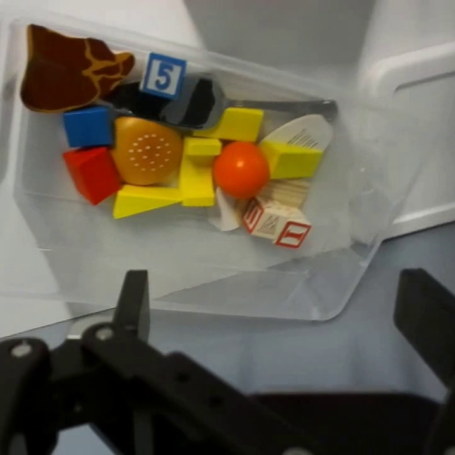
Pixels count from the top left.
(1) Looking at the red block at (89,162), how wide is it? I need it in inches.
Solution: A gripper closing on the red block at (89,162) needs an opening of about 1.5 inches.
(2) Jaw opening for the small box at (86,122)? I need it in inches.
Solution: The estimated width of the small box at (86,122) is 1.5 inches.
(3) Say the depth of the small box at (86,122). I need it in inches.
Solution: The range from the camera to the small box at (86,122) is 14.9 inches.
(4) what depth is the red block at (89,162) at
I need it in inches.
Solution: Relative to the camera, the red block at (89,162) sits at a depth of 15.2 inches.
